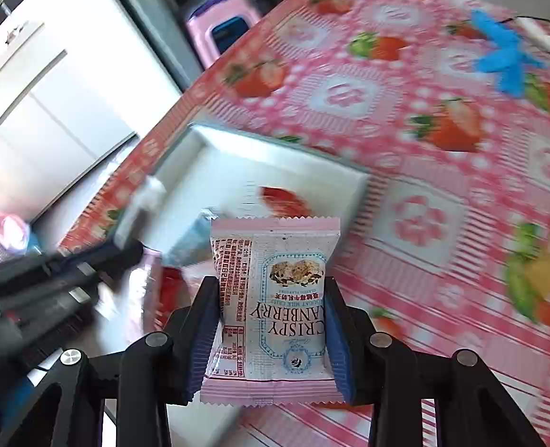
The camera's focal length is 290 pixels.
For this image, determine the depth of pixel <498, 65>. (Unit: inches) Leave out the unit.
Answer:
9.7
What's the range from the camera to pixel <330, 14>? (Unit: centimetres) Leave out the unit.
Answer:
40.9
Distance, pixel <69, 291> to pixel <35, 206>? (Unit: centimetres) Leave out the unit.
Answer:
167.6
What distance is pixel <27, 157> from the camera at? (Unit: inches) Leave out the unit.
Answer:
40.9
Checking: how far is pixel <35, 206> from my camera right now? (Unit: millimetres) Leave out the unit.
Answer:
1251
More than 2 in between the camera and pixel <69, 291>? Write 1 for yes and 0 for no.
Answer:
1
